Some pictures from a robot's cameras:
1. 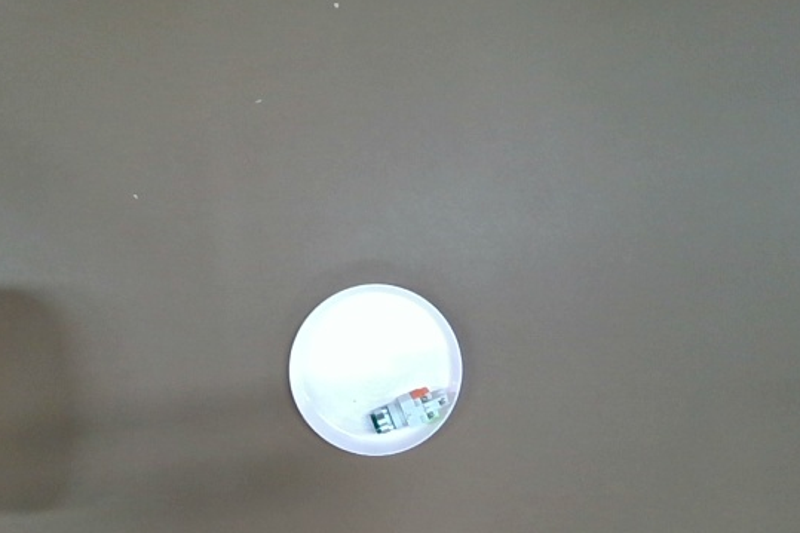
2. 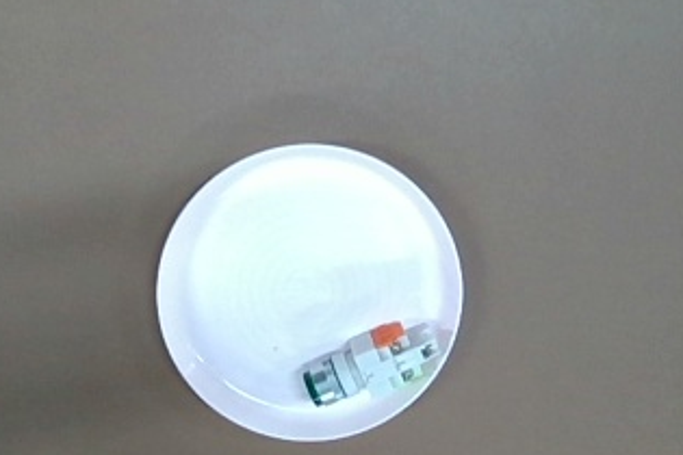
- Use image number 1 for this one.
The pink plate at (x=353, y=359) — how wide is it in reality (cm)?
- My estimate is 18.7 cm.
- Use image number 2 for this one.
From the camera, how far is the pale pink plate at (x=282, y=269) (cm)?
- Depth: 51.4 cm.
